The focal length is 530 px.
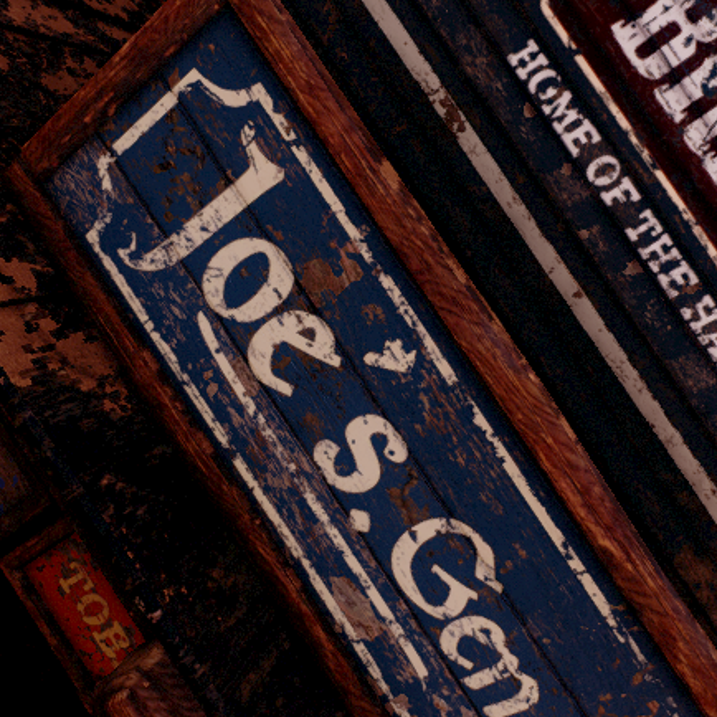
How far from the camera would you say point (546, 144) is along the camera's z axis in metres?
2.92

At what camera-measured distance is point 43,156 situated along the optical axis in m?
1.42

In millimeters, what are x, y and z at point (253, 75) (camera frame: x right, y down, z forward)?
(-254, -689, 1261)

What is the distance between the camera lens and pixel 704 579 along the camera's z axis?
10.1 ft

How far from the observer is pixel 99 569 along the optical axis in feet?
5.44

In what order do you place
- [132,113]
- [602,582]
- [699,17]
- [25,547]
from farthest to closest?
[699,17]
[25,547]
[132,113]
[602,582]

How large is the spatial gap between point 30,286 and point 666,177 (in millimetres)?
2998

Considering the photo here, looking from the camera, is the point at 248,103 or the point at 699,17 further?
the point at 699,17

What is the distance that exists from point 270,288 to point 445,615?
943mm

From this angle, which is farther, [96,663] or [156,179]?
[96,663]

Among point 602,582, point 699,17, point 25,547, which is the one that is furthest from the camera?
point 699,17

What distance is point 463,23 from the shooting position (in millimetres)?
2925

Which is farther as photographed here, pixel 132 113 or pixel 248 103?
pixel 132 113

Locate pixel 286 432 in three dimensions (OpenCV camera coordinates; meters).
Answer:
(-0.19, 0.19, 1.39)

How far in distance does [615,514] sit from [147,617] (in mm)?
1085

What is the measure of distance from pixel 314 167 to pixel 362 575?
105 centimetres

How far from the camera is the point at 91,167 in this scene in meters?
1.41

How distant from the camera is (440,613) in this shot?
4.49ft

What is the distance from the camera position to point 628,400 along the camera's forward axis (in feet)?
9.93

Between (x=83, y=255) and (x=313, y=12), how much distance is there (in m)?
2.50

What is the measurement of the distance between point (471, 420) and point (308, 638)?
0.75 meters

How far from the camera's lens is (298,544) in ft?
4.72

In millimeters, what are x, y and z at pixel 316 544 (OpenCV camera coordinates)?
(-111, 491, 1426)
